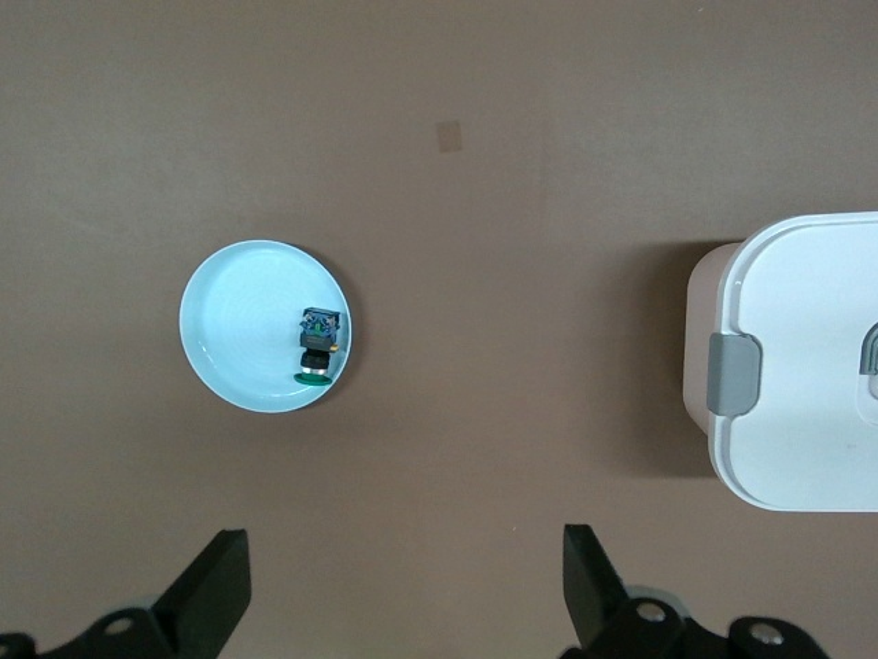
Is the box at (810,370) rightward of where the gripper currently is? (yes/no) Yes.
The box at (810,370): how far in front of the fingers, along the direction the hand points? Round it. The box at (810,370): 24 cm.
